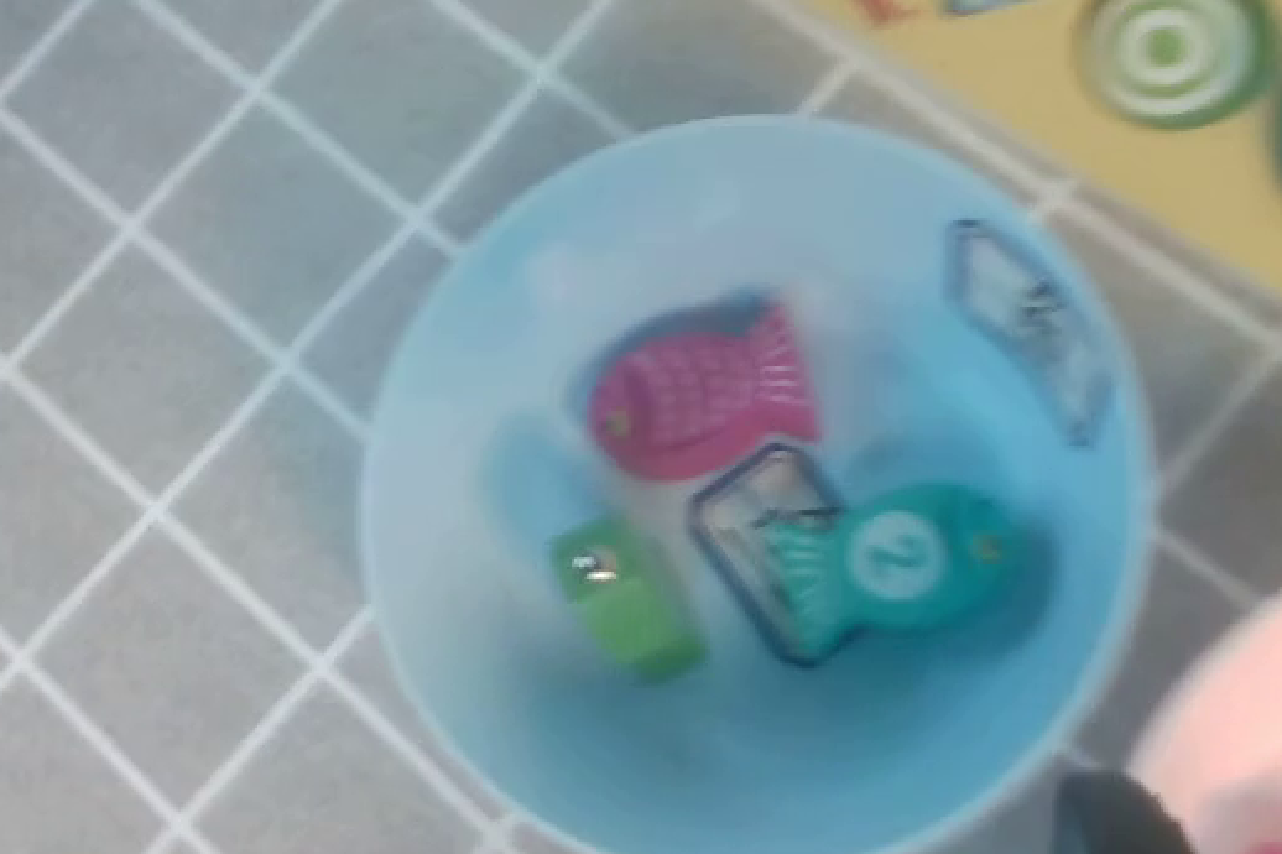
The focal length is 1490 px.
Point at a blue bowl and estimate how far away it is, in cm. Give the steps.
Location: (441, 486)
Edges: (362, 501), (1152, 501)
Apparent span = 1152 - 362 = 790 px
True span ≈ 12.3 cm
Distance = focal length · true span / apparent span = 1490 · 12.3 / 790 = 23.2 cm
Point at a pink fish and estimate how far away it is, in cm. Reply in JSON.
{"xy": [699, 387], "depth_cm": 26.6}
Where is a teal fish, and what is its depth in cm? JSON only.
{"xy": [897, 558], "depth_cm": 24.9}
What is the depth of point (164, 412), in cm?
30.6
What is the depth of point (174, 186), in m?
0.318
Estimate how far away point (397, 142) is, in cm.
30.9
